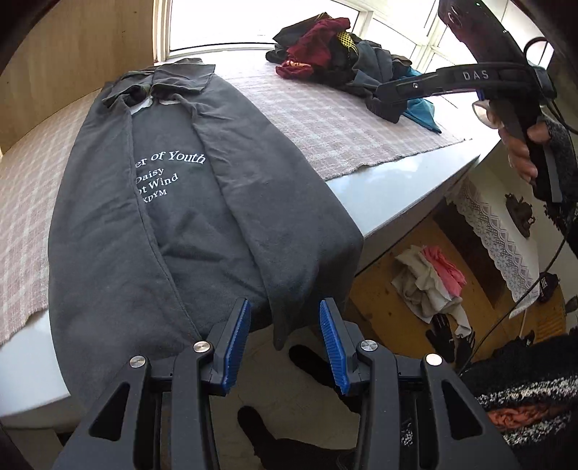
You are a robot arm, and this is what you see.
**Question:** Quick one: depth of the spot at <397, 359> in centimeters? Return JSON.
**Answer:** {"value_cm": 7.2}

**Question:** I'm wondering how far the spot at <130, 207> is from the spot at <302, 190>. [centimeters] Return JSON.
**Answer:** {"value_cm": 15.7}

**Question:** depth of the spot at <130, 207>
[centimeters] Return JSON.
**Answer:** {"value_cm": 15.7}

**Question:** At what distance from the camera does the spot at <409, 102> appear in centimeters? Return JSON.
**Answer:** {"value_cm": 42.9}

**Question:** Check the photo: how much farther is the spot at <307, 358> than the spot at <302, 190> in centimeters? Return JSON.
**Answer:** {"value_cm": 61.2}

